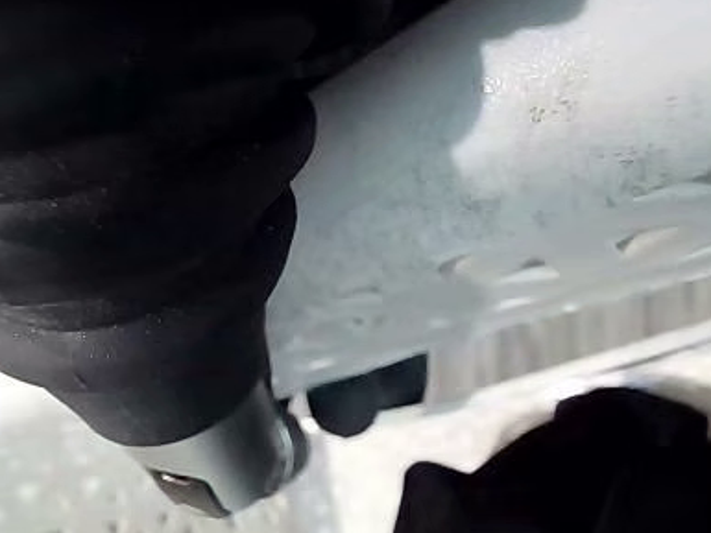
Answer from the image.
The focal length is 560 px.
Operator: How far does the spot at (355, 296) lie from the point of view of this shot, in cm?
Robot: 9.3 cm
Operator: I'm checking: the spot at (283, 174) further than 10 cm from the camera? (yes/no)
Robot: No
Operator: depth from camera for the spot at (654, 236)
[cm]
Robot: 8.4 cm
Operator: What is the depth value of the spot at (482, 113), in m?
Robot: 0.069 m
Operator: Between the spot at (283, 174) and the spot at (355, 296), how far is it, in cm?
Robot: 3.7 cm
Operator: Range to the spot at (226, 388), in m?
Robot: 0.074 m
